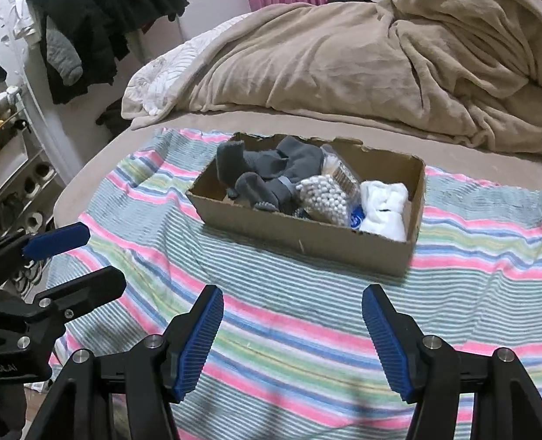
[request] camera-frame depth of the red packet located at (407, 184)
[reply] The camera can't see the red packet from here.
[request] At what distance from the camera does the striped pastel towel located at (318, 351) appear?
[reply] 23.5 cm
